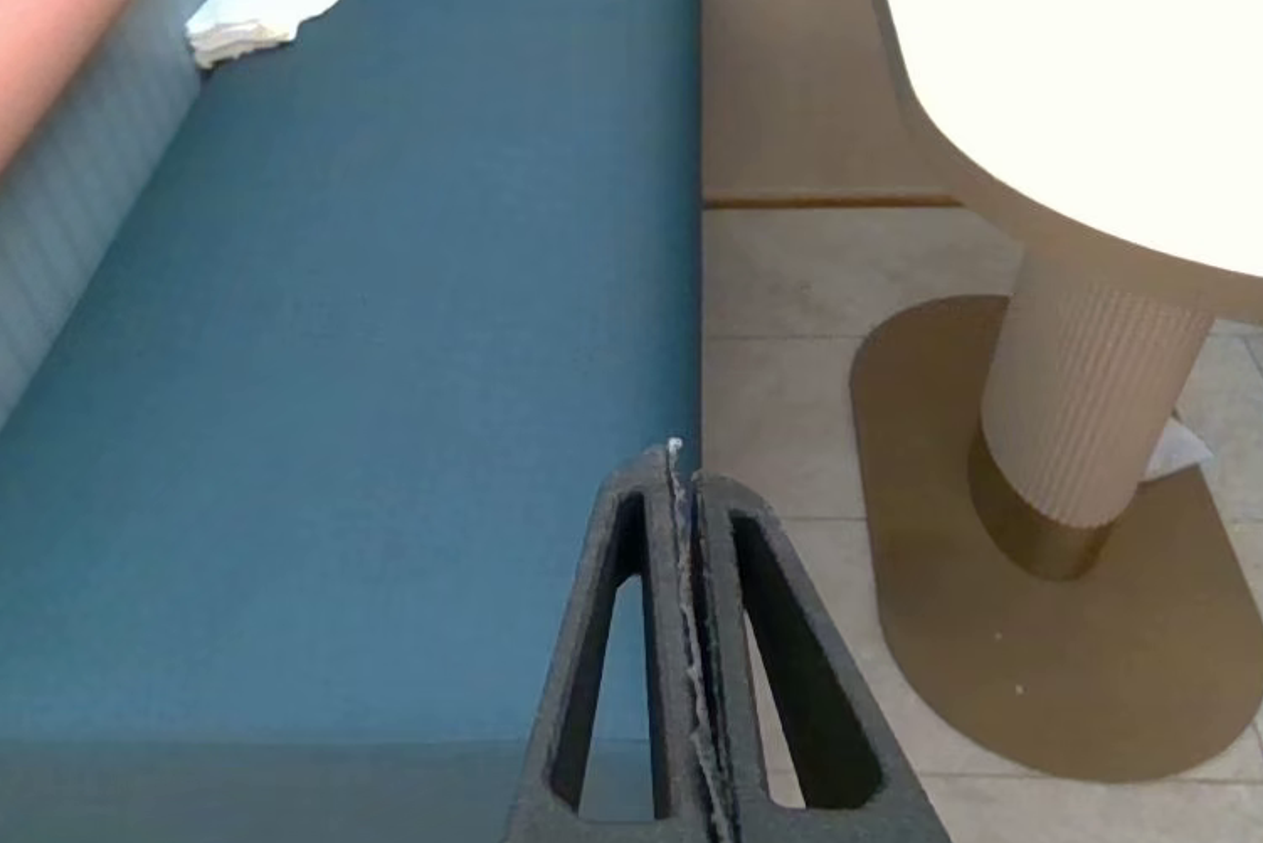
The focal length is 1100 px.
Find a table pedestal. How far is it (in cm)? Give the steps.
Location: (1077, 636)
Endpoints: (1015, 295), (1099, 780)
Apparent span = √((1099 − 1015)² + (780 − 295)²) = 492 px
Actual span ≈ 48.4 cm
Depth = focal length × actual span / apparent span = 1100 × 48.4 / 492 = 108.2 cm
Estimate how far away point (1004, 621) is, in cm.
117.0
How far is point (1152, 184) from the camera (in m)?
0.404
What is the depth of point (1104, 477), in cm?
109.6
